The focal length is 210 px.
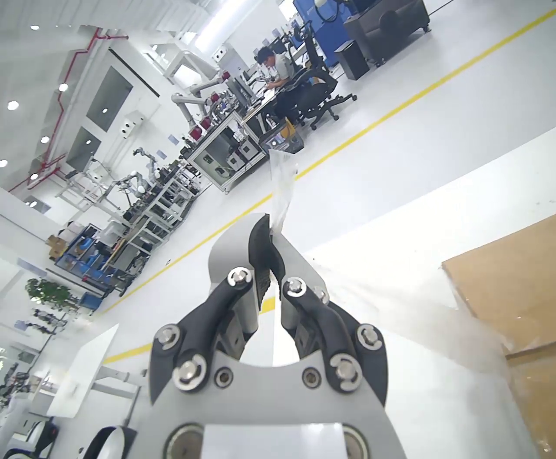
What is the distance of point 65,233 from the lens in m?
4.824

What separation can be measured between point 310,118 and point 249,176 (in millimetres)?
1260

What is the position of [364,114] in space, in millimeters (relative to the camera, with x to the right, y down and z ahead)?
(1014, -1263, 2195)

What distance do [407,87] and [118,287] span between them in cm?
607.3

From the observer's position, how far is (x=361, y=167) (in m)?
1.713

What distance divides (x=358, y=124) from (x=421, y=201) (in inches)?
80.16

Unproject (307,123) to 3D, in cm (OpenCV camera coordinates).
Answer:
(56.6, -164.3, 312.3)

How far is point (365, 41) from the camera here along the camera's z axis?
2.575 m

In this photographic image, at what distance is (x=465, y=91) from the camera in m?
1.416

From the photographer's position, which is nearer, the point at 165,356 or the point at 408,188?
the point at 165,356

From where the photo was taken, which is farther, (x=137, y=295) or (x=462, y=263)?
(x=137, y=295)

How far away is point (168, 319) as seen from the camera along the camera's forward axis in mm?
2343

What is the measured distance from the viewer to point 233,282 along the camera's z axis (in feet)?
0.296

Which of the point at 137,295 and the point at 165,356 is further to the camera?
the point at 137,295

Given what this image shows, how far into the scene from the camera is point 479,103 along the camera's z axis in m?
1.267

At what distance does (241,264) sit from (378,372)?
0.071 metres

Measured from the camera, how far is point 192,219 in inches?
166.82

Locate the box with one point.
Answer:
(513,282)
